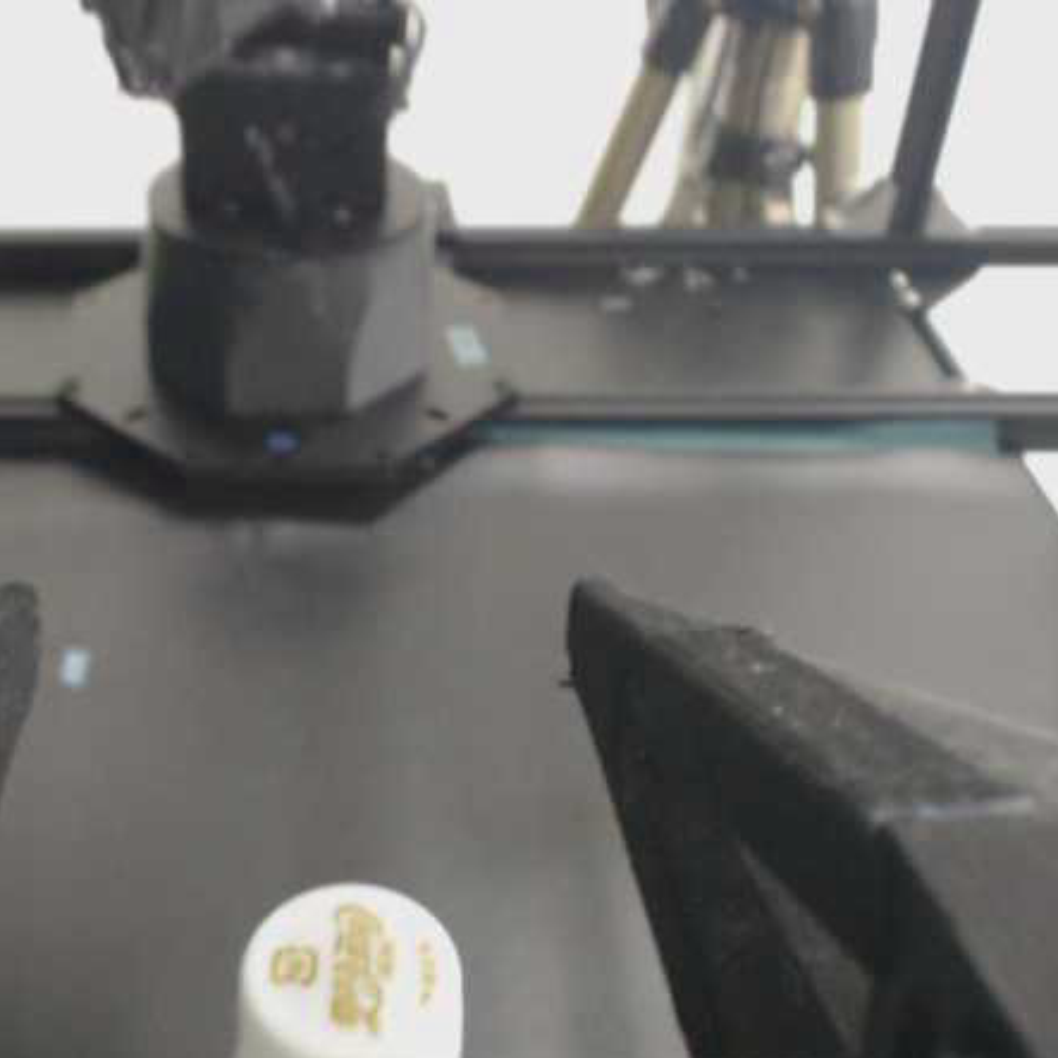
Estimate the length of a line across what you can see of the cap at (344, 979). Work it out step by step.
Actual size ~ 2.6 cm
Edges: (239, 977), (461, 982)
Size in the image = sqrt((461 - 239)**2 + (982 - 977)**2) = 222 px
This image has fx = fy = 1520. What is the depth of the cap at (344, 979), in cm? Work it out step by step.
Distance from the camera = focal length * actual size / size in the image = 1520 * 2.6 / 222 = 17.8 cm
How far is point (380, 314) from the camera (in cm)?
57.7
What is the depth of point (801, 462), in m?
0.614
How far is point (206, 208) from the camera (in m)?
0.570
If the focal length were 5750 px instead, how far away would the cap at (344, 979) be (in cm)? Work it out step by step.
Distance from the camera = focal length * actual size / size in the image = 5750 * 2.6 / 222 = 67.3 cm
